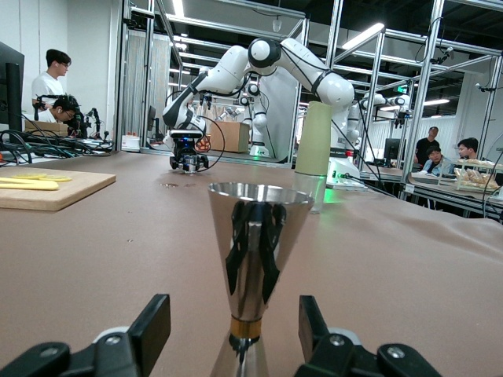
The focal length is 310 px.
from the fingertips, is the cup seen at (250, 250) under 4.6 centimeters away no
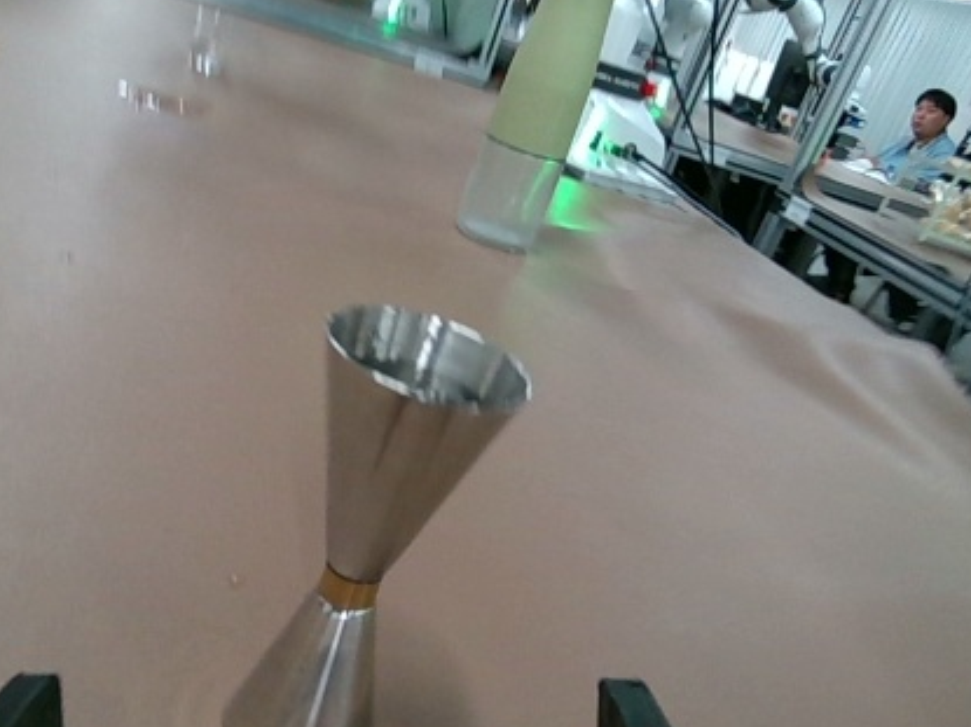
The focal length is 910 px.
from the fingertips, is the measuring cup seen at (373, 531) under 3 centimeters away no
